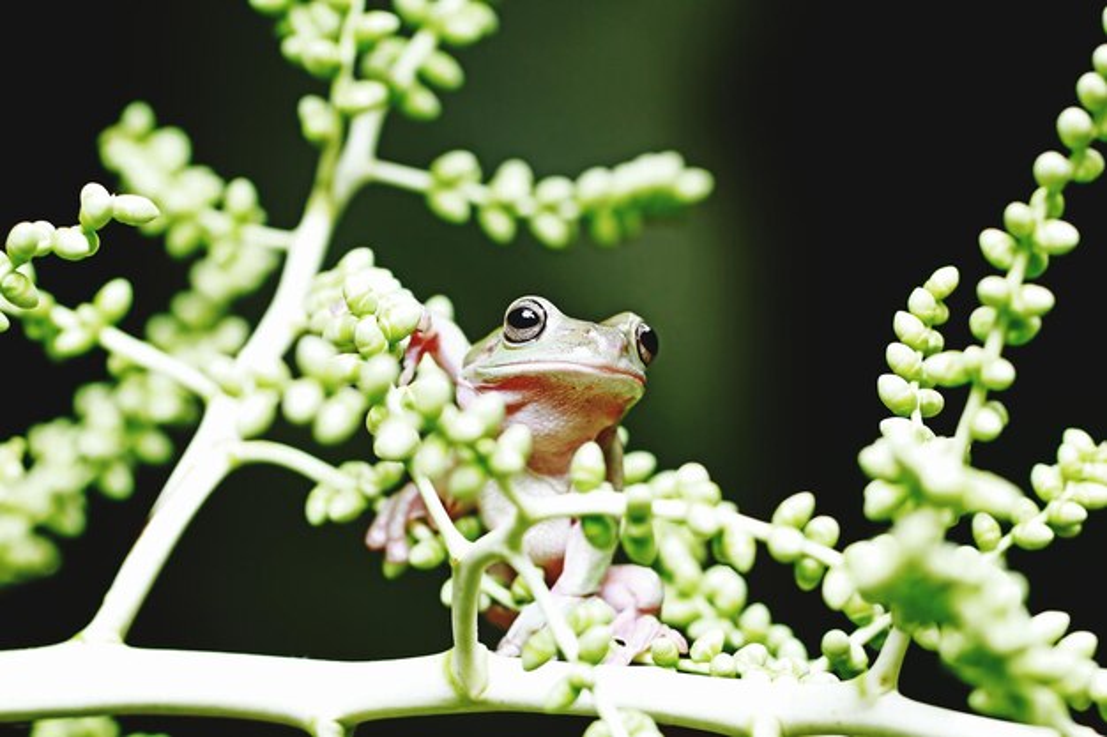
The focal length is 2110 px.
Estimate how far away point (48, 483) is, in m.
0.444
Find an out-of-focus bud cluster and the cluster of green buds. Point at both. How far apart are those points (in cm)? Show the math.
Out-of-focus bud cluster: at (564, 197), depth ≈ 42.8 cm
Cluster of green buds: at (391, 400), depth ≈ 32.3 cm
Offset across the image ≈ 4.8 cm
Depth offset = 42.8 − 32.3 = 10.5 cm
Total distance = √(offset across the image² + depth offset²) = √(4.8² + 10.5²) = 11.5 cm
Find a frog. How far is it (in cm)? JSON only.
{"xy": [557, 419], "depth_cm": 41.7}
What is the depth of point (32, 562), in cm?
44.3
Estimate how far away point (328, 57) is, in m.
0.420
